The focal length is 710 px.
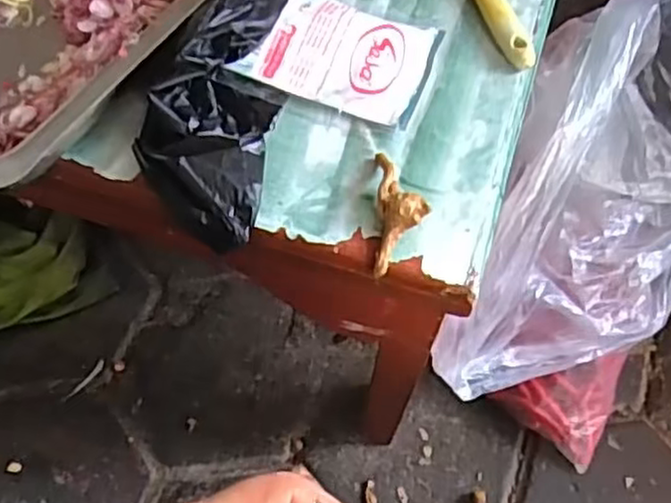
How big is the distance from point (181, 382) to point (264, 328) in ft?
0.32

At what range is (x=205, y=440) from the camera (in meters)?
0.68

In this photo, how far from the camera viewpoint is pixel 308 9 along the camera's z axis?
1.506 ft

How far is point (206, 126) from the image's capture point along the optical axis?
1.323ft

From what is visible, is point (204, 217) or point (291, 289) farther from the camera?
point (291, 289)

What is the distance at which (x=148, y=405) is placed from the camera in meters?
0.70

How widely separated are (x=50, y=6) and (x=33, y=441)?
41.1 centimetres

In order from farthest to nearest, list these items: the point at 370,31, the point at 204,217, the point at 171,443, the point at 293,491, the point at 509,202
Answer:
the point at 171,443
the point at 509,202
the point at 370,31
the point at 204,217
the point at 293,491

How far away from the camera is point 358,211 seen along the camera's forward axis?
0.41 metres

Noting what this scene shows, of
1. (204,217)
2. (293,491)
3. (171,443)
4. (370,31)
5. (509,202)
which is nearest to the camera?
(293,491)

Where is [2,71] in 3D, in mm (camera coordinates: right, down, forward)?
(-208, -112, 438)

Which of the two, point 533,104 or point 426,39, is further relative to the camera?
point 533,104

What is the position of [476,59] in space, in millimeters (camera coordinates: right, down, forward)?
(93, -127, 468)

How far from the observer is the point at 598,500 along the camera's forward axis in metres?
0.67

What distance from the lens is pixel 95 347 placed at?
72.7 cm

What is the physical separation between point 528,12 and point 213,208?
0.887 ft

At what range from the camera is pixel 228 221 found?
0.38 metres

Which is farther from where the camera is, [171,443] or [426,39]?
[171,443]

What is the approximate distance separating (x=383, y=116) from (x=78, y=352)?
1.473ft

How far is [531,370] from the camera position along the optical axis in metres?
0.61

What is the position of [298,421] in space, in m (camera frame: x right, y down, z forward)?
(-0.036, 0.165, 0.699)

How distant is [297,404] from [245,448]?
6.6cm

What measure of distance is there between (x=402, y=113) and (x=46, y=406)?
1.552 ft
